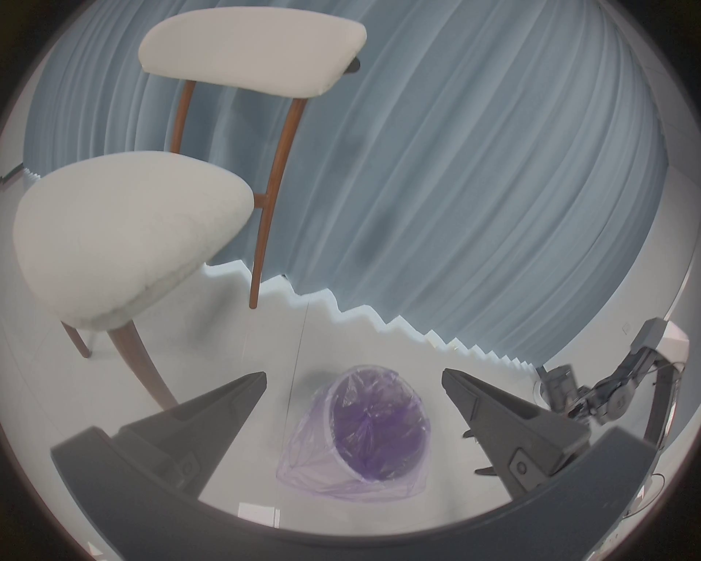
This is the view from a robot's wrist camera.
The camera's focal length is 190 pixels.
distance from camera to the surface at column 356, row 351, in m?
0.69 metres

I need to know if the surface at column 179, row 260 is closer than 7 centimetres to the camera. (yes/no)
No

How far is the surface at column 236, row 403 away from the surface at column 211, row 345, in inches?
21 inches

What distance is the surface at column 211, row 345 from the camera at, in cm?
44 centimetres

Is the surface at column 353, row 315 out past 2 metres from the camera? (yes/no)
No

